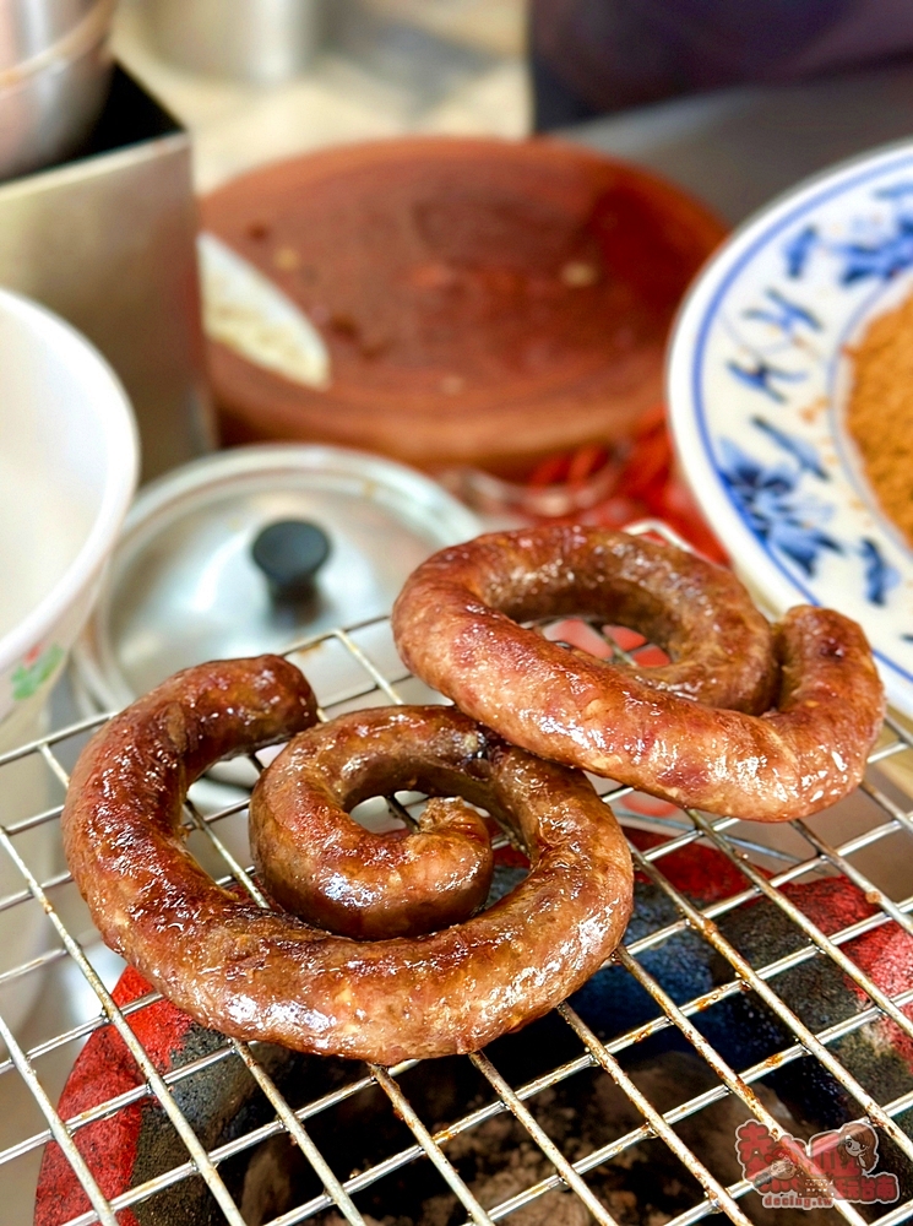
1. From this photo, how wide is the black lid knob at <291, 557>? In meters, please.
0.029 meters
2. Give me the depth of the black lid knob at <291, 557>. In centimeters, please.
70.1 centimeters
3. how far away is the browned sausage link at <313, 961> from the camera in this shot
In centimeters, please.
47.9 centimeters
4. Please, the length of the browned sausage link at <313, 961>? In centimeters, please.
13.9 centimeters
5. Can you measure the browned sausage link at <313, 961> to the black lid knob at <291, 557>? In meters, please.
0.247 meters
